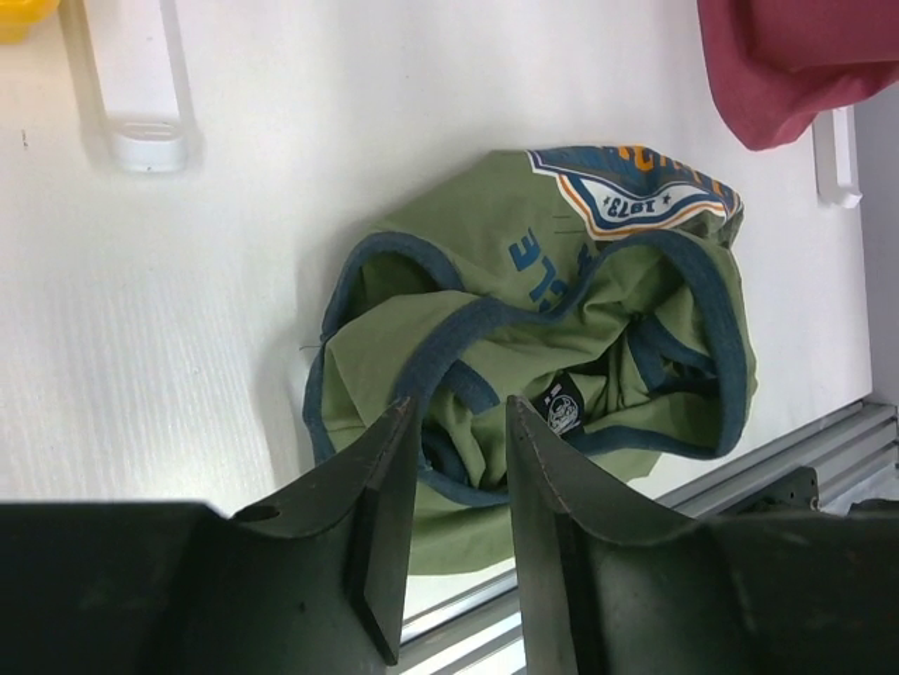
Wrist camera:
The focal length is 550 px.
Tell me how far the end effector's fingertips are from the small black label @ (559, 404). Answer in centimeters. Tell me briefly.
From the fingertips, the distance to the small black label @ (559, 404) comes to 15.9 cm.
